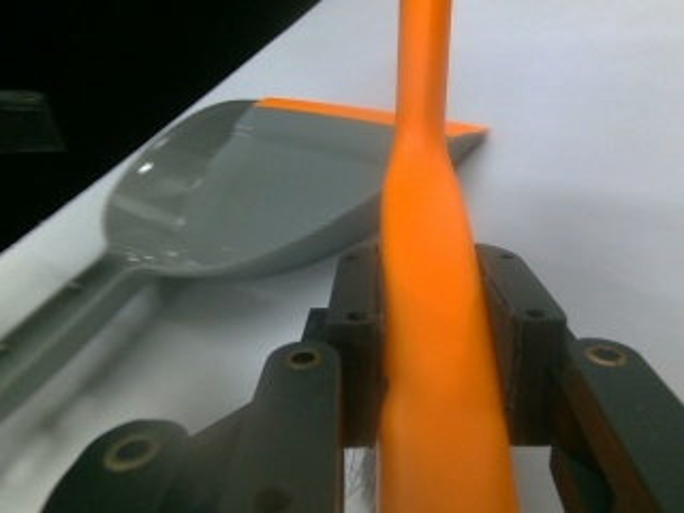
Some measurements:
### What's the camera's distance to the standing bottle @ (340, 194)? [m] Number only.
No standing bottle in view

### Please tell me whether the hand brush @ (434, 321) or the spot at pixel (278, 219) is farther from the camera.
spot at pixel (278, 219)

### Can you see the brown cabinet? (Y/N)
N

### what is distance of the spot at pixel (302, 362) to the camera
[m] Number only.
0.073

